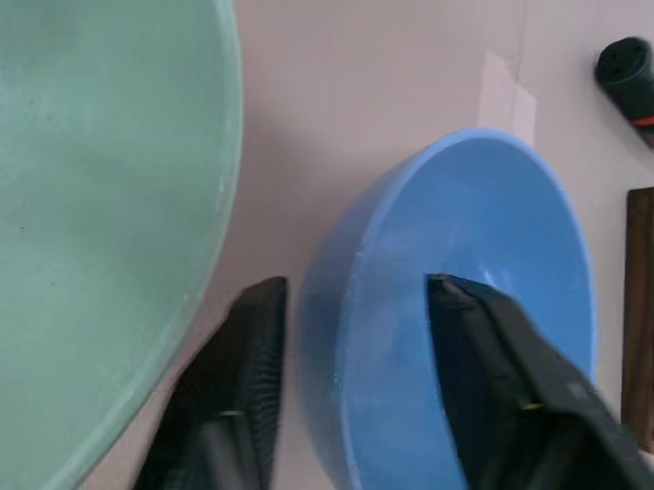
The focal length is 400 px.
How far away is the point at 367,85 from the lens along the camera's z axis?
17.0 centimetres

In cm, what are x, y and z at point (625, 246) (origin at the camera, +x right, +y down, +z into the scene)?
(26.7, 0.1, 35.0)

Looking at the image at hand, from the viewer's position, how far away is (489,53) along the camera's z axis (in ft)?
0.763

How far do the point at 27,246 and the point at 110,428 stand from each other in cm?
5.1

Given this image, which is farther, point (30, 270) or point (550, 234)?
point (550, 234)

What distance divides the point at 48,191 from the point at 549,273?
19.1 centimetres

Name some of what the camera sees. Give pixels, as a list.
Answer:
- upright blue bowl (399, 306)

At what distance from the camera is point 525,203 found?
6.38 inches

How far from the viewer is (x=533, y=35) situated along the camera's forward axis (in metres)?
0.268

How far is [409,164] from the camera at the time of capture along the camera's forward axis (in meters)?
0.106

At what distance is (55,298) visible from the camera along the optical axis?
0.292ft

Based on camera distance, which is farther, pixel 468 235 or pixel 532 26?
pixel 532 26

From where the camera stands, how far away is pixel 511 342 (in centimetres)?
6.5

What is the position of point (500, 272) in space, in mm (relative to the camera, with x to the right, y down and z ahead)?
(84, 13, 189)

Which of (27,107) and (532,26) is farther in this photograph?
(532,26)

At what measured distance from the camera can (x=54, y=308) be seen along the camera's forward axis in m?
0.088

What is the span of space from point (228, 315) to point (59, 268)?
1.82 inches
